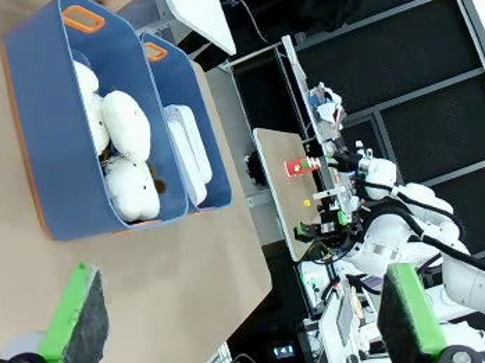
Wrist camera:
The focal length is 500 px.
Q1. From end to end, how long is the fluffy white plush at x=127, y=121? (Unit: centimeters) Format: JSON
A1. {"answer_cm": 9.7}

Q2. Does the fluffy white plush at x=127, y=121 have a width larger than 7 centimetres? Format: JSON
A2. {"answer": false}

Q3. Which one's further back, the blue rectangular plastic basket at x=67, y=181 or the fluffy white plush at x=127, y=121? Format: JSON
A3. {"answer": "fluffy white plush"}

